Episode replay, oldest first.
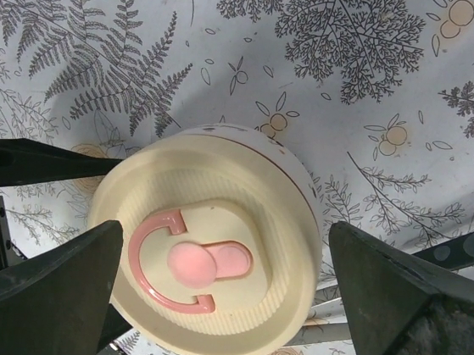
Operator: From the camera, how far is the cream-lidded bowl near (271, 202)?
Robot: Roughly 5.9 inches.
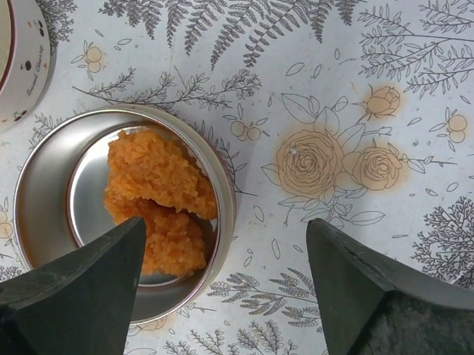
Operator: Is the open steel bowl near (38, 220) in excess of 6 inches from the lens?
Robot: Yes.
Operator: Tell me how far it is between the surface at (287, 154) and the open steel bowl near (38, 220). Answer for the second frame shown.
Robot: Roughly 5.8 inches.
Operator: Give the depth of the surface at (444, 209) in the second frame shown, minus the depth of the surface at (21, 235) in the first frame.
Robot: -2.8 inches.
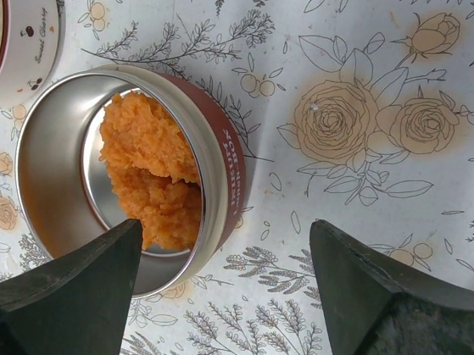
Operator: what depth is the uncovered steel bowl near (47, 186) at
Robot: Roughly 7.9 inches.
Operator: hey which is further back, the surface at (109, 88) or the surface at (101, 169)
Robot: The surface at (101, 169).
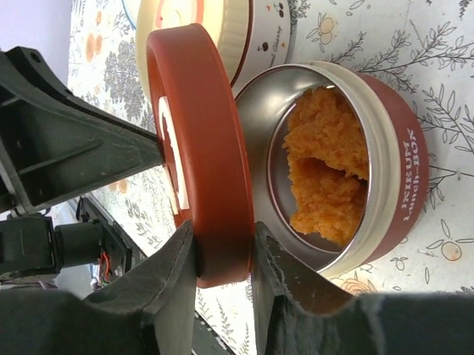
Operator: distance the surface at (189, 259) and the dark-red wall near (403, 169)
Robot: Roughly 4.1 inches.
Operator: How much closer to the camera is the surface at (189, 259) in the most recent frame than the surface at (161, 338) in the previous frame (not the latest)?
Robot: 5.5 inches.
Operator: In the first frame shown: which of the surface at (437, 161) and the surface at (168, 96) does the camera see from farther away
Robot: The surface at (168, 96).
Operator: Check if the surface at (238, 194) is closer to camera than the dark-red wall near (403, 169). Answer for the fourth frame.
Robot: Yes.
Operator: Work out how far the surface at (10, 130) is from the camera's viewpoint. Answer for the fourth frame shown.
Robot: Roughly 8.0 inches.
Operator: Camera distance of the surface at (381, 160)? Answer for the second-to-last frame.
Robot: Roughly 7.1 inches.
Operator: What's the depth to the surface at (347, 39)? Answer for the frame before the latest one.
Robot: Roughly 6.9 inches.
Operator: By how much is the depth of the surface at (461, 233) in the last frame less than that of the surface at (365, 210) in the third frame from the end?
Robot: 1.8 inches.
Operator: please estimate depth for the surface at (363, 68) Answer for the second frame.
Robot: Roughly 8.7 inches.
